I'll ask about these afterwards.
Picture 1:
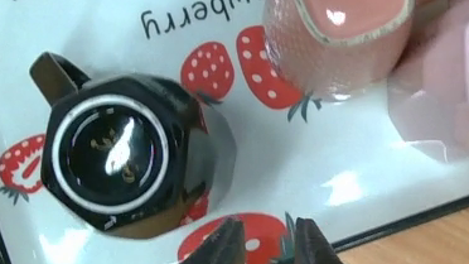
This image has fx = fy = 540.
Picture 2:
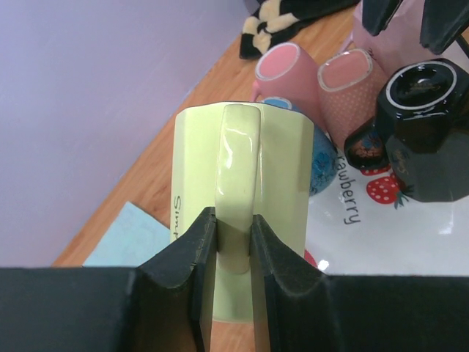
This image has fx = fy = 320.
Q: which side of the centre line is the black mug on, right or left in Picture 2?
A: Right
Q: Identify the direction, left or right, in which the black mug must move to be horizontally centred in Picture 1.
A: Right
